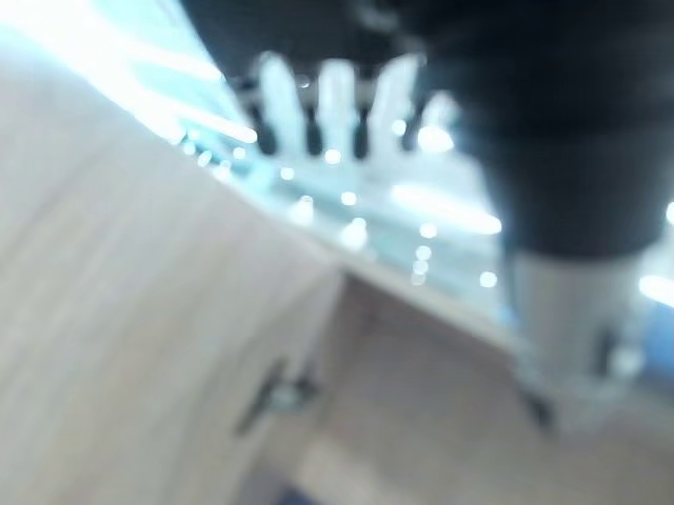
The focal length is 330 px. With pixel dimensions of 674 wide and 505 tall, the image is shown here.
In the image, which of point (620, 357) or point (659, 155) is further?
point (620, 357)

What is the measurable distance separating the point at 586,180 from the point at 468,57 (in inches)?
1.37

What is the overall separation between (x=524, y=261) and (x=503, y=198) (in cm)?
2.2

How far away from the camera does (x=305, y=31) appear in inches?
3.87

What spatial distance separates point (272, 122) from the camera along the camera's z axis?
13.2 cm

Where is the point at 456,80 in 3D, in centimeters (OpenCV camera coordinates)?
(2.2, -3.8, 6.6)

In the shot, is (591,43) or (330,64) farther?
(330,64)

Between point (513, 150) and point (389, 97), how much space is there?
206mm

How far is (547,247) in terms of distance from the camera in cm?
8.5

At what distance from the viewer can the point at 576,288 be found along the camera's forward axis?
0.307ft

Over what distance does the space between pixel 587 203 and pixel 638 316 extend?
5.6 cm

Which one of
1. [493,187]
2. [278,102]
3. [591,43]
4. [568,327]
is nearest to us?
[591,43]

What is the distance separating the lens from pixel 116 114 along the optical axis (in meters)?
0.182

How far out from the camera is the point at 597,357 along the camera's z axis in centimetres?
11.3

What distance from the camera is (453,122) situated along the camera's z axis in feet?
0.241

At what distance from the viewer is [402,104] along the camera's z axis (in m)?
0.246

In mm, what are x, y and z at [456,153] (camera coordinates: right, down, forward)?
(27, -28, 78)

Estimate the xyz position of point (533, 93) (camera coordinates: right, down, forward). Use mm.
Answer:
(35, -33, 61)

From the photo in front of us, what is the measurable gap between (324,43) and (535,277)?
8.9cm

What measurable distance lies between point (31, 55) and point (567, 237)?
247 mm

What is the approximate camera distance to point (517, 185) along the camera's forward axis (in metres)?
0.077

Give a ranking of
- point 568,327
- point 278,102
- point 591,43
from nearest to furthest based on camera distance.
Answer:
point 591,43, point 568,327, point 278,102
